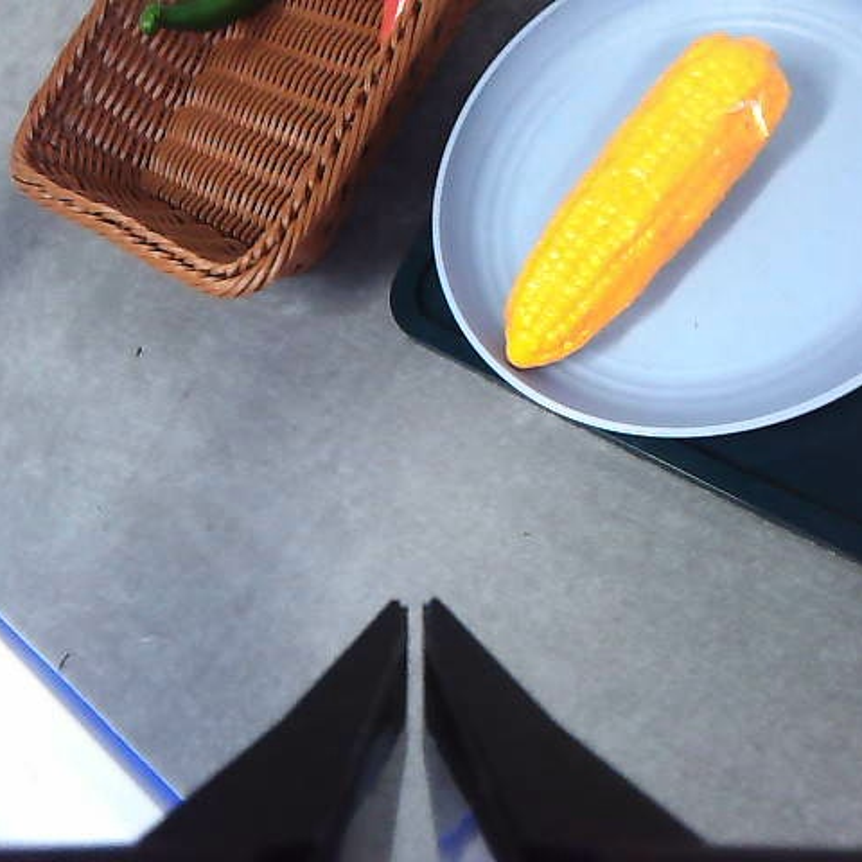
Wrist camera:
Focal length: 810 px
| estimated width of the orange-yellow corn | 1.7 inches |
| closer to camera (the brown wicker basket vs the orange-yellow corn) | the orange-yellow corn |
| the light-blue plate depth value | 11.4 inches |
